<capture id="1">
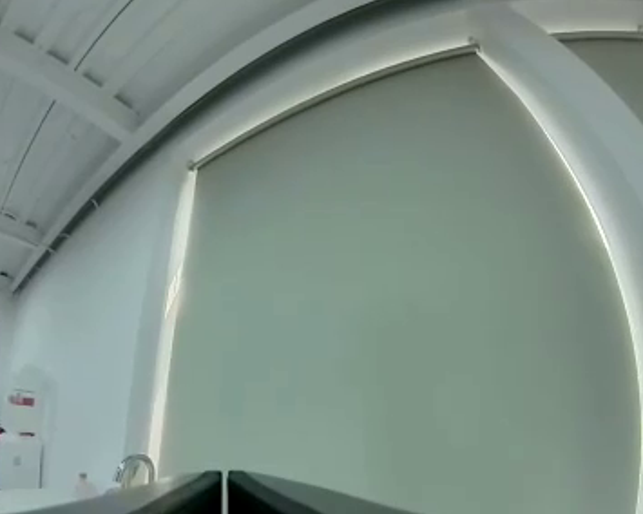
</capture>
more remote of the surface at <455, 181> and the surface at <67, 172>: the surface at <67, 172>
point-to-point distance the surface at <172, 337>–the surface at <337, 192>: 94.2 centimetres
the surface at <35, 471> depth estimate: 73.0 centimetres
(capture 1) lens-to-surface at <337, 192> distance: 112.2 centimetres
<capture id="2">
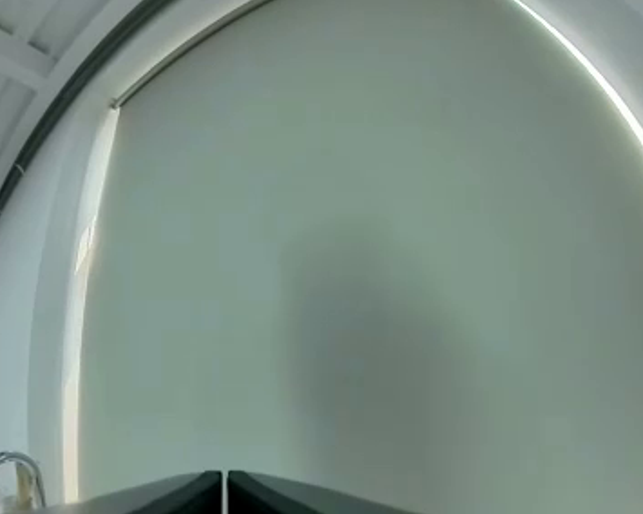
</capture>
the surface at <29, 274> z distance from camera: 61.8 centimetres
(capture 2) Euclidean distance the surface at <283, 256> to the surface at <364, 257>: 15.6 centimetres
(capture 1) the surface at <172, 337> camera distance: 107.1 centimetres
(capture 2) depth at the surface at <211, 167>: 71.8 centimetres
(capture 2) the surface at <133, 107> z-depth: 108.8 centimetres
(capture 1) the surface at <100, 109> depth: 128.1 centimetres
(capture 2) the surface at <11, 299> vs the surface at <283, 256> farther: the surface at <11, 299>
